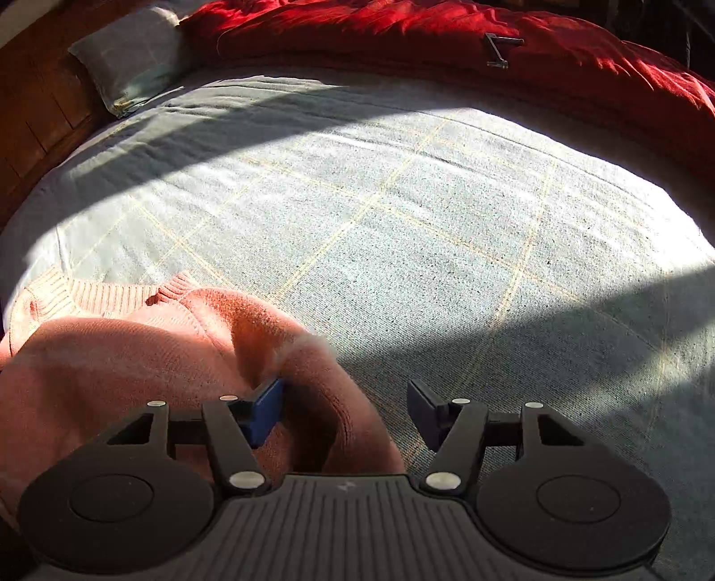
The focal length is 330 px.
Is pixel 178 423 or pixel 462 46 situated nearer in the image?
pixel 178 423

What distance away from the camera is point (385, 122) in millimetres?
406

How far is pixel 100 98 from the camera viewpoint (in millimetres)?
724

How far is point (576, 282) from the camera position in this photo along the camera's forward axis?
0.234m

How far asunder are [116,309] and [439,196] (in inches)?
14.13

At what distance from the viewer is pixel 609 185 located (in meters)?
0.285

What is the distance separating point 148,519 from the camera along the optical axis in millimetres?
41

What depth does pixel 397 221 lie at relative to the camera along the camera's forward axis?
0.981ft

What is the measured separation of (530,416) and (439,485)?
0.042 m

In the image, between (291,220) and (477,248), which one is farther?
(291,220)

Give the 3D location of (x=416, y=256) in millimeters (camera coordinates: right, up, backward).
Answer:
(59, 43, -275)

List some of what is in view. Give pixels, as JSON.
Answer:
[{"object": "sweater", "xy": [134, 358]}]

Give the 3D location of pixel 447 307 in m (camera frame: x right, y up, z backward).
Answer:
(0.077, 0.000, -0.243)

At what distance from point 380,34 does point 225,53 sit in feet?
1.752

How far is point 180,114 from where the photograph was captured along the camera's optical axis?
0.592 metres

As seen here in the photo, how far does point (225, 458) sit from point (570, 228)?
33.4 centimetres

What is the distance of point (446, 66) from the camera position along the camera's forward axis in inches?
18.15

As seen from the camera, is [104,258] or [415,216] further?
[104,258]
